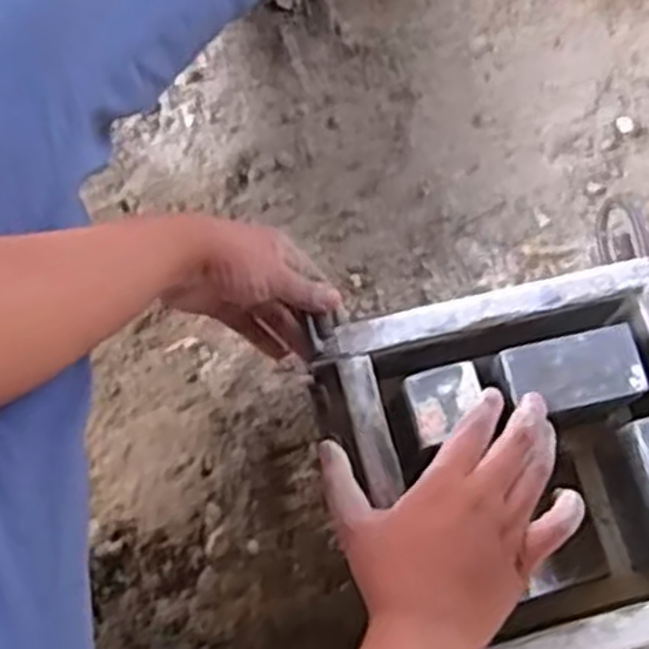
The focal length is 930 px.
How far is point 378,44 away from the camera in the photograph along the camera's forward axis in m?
0.843

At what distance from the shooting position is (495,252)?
77.9cm

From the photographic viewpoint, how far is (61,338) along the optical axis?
19.52 inches

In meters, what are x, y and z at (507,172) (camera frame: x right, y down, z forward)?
(0.162, -0.135, 0.806)

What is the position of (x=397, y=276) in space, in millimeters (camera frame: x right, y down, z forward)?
(62, -42, 773)

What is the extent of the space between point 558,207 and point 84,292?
0.443 m

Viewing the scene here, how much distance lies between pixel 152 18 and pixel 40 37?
0.326 ft

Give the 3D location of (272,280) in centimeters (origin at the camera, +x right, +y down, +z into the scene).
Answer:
(-3.5, -3.1, 63.9)

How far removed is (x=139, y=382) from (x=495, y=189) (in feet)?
1.123

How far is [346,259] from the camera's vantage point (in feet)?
2.567

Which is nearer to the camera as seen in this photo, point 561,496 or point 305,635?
point 561,496

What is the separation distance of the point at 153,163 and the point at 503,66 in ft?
1.073

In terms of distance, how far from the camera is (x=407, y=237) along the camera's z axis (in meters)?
0.785

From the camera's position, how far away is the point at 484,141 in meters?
0.815

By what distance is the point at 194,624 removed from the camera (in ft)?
2.232

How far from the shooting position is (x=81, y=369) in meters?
0.541

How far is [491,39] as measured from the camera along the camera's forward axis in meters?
0.837

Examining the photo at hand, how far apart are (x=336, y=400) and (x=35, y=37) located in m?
0.301

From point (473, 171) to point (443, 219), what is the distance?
0.181ft
